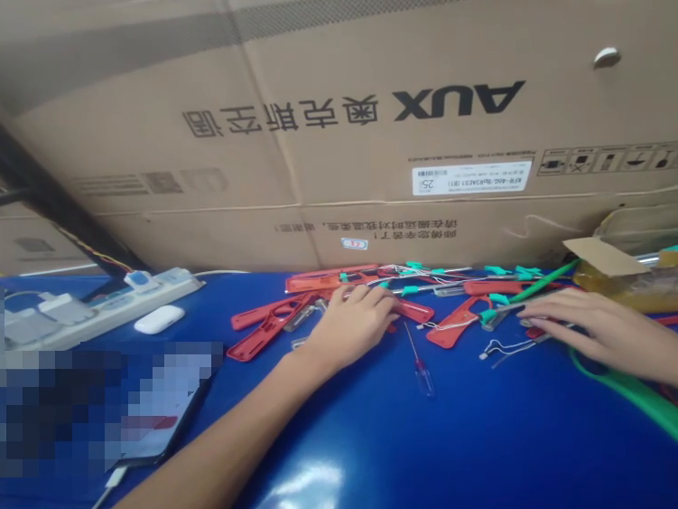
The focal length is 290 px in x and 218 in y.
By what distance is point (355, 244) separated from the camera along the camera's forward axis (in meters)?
0.481

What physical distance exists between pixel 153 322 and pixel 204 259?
182 mm

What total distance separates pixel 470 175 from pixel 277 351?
0.394 metres

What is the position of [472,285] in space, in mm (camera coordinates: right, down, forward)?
(204, 62, 416)

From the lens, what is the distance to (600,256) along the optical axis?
321 mm

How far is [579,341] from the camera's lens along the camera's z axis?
241 mm

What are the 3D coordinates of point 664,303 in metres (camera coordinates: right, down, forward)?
(0.416, 0.083, 0.314)

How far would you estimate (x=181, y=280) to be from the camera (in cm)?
53.8

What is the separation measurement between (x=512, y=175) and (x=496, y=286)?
208mm

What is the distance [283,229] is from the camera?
1.612 feet

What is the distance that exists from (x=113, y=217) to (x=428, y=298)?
1.813 ft

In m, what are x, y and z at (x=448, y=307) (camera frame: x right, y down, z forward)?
(0.159, 0.101, 0.396)

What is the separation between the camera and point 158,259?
625 mm

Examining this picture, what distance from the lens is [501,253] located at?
0.443 meters

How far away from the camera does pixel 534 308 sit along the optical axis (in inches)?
11.31

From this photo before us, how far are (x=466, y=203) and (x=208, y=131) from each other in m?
0.351

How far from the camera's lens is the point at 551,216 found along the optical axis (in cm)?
37.5

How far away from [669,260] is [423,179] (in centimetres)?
29.9
